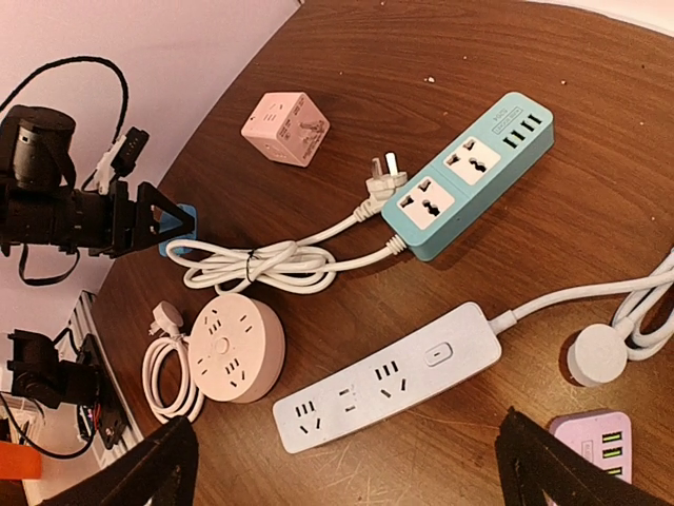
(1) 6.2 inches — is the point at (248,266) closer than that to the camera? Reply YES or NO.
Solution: NO
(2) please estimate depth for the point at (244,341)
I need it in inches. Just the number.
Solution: 11.5
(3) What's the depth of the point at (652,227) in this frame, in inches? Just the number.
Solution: 7.6
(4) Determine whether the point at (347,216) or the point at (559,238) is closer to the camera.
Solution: point at (559,238)
